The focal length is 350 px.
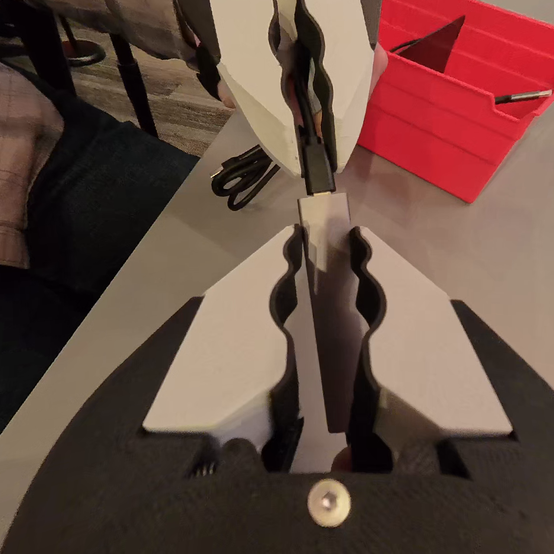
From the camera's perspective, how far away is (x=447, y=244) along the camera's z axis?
284 millimetres

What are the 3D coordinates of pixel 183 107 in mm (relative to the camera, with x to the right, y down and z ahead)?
(-415, -789, 1658)

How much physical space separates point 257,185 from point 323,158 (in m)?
0.14

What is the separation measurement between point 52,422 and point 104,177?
23.2cm

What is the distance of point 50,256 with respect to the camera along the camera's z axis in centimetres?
36.1

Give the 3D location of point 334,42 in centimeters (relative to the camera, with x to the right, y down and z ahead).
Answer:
(2.6, -10.2, 14.5)

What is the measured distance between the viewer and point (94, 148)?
0.37 metres

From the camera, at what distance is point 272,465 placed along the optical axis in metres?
0.20

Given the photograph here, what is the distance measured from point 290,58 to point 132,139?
264 mm

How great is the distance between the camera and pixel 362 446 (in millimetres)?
179

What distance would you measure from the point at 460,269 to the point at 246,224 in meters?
0.18

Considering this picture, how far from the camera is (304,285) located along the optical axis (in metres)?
0.26

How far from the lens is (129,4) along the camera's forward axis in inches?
10.58

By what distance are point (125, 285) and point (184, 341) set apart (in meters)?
0.20

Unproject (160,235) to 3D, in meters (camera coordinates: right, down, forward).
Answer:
(-0.090, -0.034, 0.294)

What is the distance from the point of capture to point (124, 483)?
61mm

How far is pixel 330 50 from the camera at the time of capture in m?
0.14
